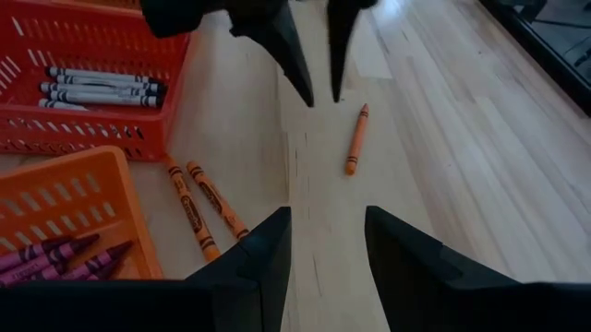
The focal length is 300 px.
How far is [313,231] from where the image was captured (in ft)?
0.692

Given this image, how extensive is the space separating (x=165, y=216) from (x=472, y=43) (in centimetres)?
46.8

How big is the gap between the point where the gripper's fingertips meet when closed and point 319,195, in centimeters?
12.2

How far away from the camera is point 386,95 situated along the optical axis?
323 millimetres

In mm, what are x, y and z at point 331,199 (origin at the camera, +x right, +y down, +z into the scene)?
(26, 25, 230)

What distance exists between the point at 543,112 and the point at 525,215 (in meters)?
0.181

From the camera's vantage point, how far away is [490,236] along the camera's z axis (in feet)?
0.769

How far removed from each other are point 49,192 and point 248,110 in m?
0.160

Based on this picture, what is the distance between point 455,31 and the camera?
0.450 metres

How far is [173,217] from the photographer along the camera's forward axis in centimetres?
20.0

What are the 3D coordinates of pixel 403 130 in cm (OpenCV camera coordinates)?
(10.2, -3.6, 29.3)

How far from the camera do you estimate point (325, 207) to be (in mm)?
225

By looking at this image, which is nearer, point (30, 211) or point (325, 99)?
point (30, 211)

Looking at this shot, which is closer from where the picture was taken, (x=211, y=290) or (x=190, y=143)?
(x=211, y=290)

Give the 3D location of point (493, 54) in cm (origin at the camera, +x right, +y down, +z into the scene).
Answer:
(28.0, -16.1, 42.7)

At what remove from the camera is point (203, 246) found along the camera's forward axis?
187 millimetres

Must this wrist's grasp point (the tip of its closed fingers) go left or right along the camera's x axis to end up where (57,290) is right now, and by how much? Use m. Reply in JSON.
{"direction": "left", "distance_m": 0.039}

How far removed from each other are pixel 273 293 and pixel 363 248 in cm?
14.8

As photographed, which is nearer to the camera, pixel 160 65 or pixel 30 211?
pixel 30 211

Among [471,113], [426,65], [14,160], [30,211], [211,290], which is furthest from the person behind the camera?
[426,65]

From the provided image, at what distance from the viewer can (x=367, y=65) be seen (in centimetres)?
35.1

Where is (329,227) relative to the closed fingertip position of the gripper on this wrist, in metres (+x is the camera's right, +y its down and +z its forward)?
(0.012, 0.024, 0.106)

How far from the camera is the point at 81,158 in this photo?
5.95 inches

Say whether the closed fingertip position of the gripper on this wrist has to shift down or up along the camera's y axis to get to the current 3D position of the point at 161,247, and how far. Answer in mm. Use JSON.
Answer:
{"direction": "down", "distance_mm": 32}

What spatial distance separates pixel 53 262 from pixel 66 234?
0.058ft

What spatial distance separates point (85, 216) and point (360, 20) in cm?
39.7

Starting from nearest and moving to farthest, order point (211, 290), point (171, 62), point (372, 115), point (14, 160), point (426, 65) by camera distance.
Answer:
1. point (211, 290)
2. point (14, 160)
3. point (171, 62)
4. point (372, 115)
5. point (426, 65)
